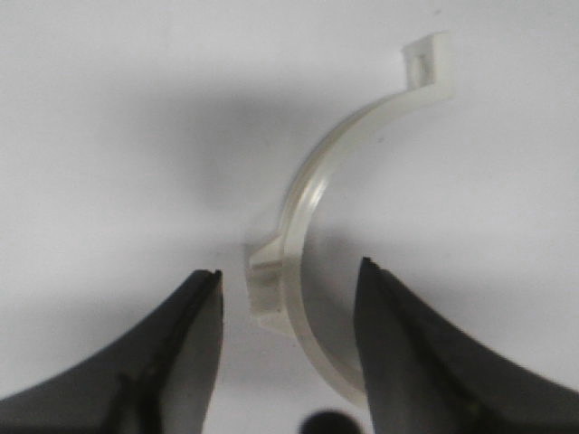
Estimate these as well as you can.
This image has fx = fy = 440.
Q1. What's the camera's distance to the spot at pixel <327, 383>? A rough figure will do. Reply in plain English.
A1. The spot at pixel <327, 383> sits 17 cm from the camera.

Q2. camera to the spot at pixel <352, 374> distance pls
A rough figure will do. Reply in plain English.
A2. The spot at pixel <352, 374> has a depth from the camera of 17 cm.

Q3. Report the depth value at the spot at pixel <42, 112>. A rough figure will do. Reply in plain English.
A3. The camera sees the spot at pixel <42, 112> at a depth of 14 cm.

Q4. does the spot at pixel <365, 108> exceed 20 cm in distance from the camera
(yes/no)
A4. no

Q5. Does the spot at pixel <24, 377> lie beyond 7.7 cm of the camera? (yes/no)
A5. yes

Q6. Tell me the distance from the viewpoint to the spot at pixel <170, 100>. A rough figure will do. Reply in plain English.
A6. The spot at pixel <170, 100> has a depth from the camera of 15 cm.

Q7. Less than 30 cm between the lens and the spot at pixel <348, 221>? (yes/no)
A7. yes

Q8. What is the Euclidean distance between the spot at pixel <24, 377> and the spot at pixel <170, 100>? A rough figure will do. Reply in plain English.
A8. From the spot at pixel <24, 377> to the spot at pixel <170, 100> it is 11 cm.

